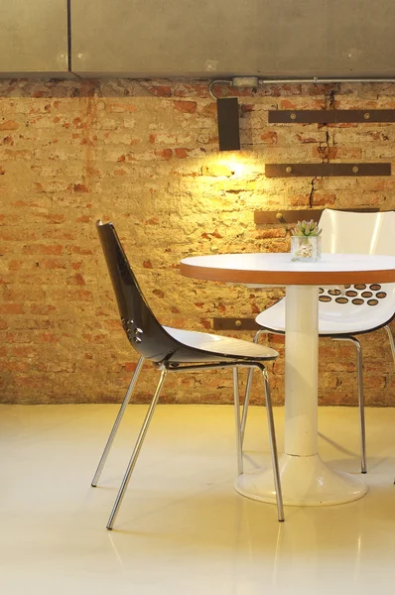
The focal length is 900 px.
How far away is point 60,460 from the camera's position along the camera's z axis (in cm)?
367

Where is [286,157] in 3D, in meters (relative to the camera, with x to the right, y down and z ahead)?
(0.45, -0.72, 4.61)

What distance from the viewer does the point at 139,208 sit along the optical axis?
4676 millimetres

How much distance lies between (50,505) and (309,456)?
92cm

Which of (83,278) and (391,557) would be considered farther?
(83,278)

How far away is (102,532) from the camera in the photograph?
2809mm

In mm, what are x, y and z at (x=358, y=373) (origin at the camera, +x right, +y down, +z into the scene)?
(627, 295, 3504)

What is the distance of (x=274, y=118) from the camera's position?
461cm

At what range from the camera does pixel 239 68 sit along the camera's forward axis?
173 inches

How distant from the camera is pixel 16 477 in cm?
343

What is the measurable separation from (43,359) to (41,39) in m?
1.63

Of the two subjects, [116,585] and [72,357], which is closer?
[116,585]

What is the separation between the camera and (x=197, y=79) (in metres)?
4.62

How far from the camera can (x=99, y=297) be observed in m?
4.72

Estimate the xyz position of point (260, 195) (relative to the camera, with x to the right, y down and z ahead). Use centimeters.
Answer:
(32, -52, 464)

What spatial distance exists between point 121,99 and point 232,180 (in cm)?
71

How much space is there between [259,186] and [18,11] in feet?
4.84

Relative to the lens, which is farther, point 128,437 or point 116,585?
point 128,437

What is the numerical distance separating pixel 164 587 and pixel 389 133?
293 centimetres

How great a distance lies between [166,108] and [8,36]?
85 centimetres

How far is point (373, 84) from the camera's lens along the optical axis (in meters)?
4.57
